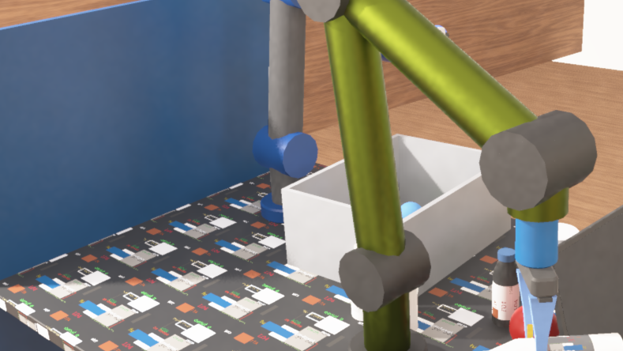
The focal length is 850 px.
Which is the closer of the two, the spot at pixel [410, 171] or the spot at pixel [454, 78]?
The nearer one is the spot at pixel [454, 78].

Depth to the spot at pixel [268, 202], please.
That's 1.99 m.

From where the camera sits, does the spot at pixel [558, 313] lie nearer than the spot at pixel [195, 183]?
Yep

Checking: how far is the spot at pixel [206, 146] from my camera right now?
About 2.11 m from the camera.

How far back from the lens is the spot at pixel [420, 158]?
Around 1.95 m.

